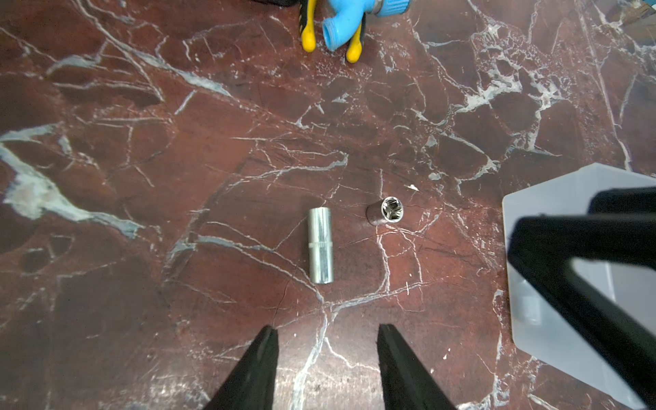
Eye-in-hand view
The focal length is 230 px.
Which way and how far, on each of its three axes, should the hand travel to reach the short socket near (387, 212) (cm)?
right: 4 / up: 1 / forward: 8
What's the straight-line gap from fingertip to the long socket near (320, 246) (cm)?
6
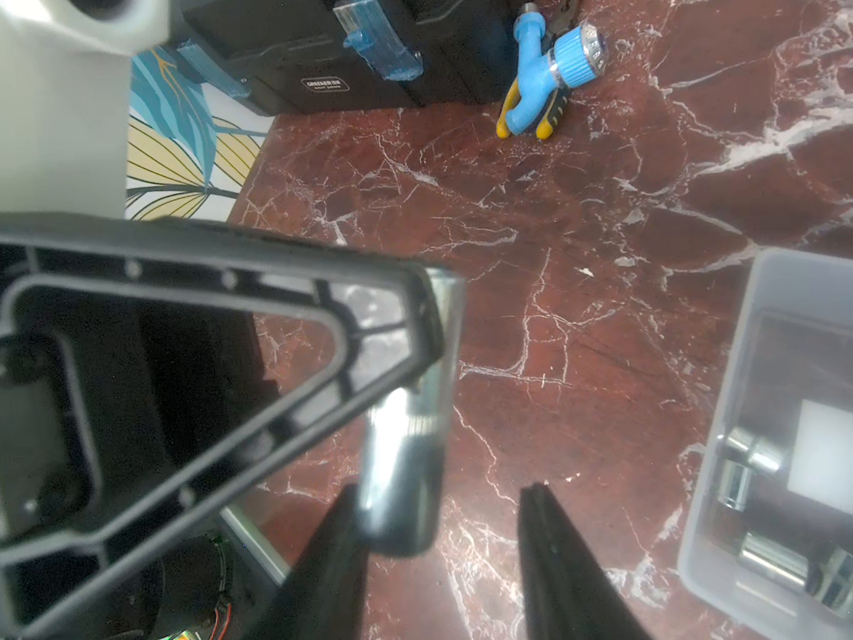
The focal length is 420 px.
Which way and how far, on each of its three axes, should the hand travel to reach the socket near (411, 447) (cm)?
left: 1 / up: 3 / back: 1
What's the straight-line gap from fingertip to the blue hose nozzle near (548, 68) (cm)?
31
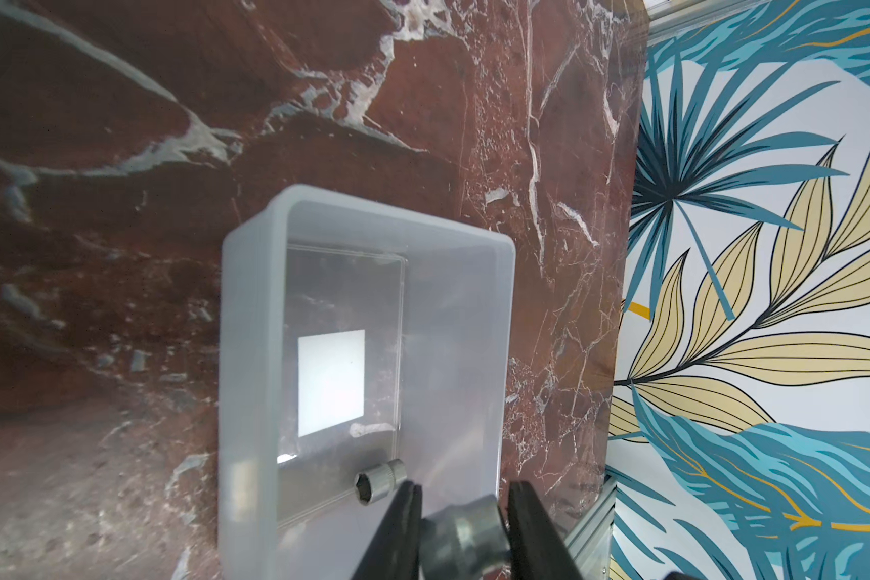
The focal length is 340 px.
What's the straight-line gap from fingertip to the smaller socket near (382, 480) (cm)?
11
